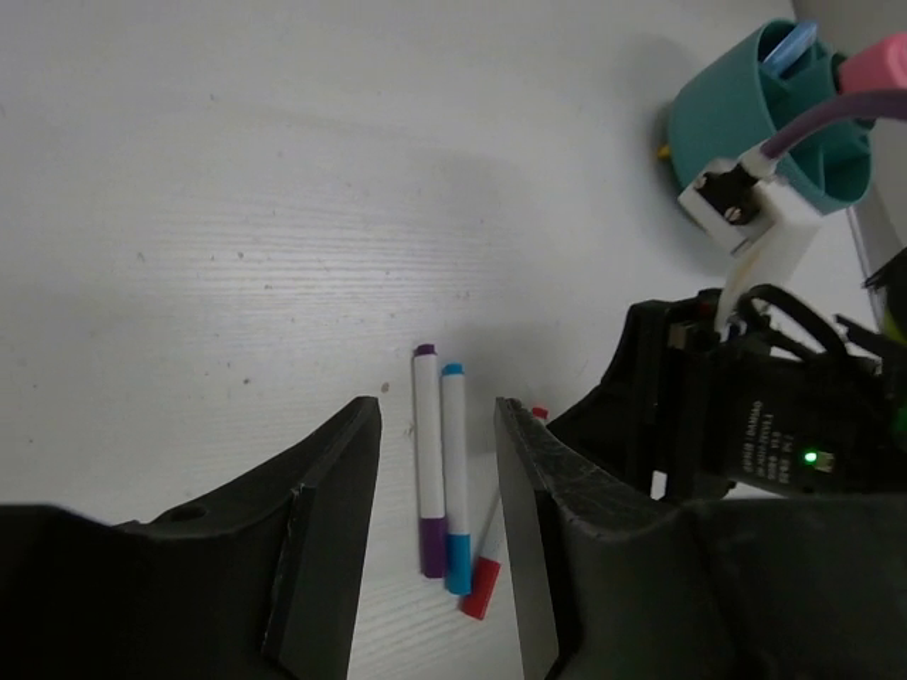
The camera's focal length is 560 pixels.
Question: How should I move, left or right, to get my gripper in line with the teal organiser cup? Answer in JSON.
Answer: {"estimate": "right"}

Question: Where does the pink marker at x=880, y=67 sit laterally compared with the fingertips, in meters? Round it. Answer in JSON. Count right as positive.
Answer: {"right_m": 0.28}

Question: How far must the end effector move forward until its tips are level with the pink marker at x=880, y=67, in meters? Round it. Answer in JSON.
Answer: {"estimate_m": 0.28}

